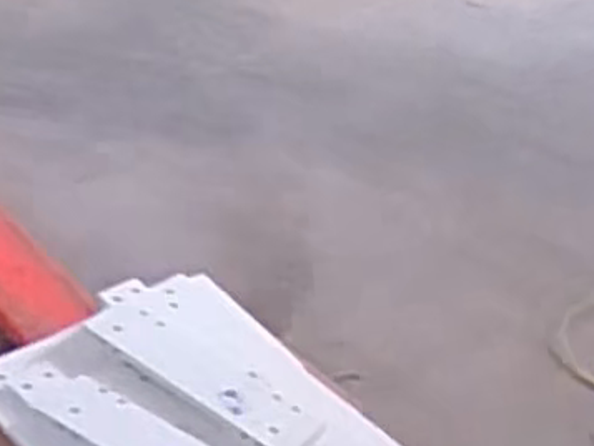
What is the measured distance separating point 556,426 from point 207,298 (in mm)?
742

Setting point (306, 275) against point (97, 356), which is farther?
point (306, 275)

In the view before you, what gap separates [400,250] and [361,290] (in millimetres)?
123

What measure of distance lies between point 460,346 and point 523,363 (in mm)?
136

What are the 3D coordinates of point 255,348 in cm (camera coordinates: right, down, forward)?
(-7.0, 21.4, 179.4)

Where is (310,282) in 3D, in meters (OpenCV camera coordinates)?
(0.029, 0.129, 2.298)

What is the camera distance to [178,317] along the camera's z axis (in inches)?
72.40

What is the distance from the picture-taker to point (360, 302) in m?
2.259

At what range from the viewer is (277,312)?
2.270 m

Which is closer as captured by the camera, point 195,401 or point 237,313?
point 195,401

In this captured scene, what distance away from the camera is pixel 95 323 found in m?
1.775

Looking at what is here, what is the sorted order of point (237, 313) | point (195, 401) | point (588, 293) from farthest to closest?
point (588, 293)
point (237, 313)
point (195, 401)

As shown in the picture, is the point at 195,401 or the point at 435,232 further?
the point at 435,232

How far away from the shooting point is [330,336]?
7.314ft

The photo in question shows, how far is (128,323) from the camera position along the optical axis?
1.786 meters

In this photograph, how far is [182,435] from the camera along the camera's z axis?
164.4cm

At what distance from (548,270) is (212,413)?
88.6cm

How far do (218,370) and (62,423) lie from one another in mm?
255

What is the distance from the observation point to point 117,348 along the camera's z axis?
5.733 feet

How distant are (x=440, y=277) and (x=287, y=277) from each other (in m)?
0.334

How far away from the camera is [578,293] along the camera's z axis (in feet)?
7.114

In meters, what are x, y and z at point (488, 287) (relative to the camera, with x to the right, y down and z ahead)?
(0.411, 0.138, 2.235)

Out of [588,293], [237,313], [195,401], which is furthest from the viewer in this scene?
[588,293]
